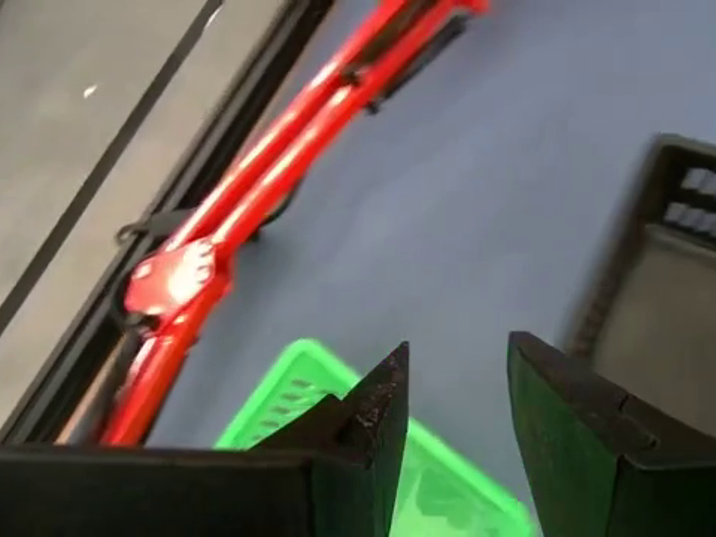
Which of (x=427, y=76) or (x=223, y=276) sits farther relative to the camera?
(x=427, y=76)

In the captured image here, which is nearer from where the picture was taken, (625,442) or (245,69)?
(625,442)

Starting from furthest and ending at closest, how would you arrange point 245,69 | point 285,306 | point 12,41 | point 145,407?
point 12,41
point 245,69
point 285,306
point 145,407

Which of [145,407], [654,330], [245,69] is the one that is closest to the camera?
[654,330]

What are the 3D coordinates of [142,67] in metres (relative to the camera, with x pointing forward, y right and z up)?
(1.768, -0.752, 0.705)

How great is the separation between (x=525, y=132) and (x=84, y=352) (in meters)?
0.280

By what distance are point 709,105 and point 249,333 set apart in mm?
273

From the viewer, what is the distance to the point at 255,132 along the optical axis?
317 mm

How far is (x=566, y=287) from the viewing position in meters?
0.227

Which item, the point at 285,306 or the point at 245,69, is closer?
the point at 285,306

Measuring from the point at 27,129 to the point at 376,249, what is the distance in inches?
81.27

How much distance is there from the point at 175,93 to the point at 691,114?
1.717m

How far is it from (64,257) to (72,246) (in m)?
0.039

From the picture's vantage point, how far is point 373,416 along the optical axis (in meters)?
0.068

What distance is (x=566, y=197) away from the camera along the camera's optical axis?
0.790ft

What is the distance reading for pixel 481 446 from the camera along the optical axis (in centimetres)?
21.7

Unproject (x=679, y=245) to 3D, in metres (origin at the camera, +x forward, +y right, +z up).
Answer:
(0.212, 0.151, 0.011)

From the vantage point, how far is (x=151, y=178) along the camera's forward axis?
159.2cm

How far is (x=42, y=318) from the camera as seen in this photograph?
1541mm

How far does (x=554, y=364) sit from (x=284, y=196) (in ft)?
0.673

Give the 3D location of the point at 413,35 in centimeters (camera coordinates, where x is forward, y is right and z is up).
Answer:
(22.7, 2.7, 11.0)

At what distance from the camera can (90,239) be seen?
1587mm

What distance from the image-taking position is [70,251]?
5.240 feet
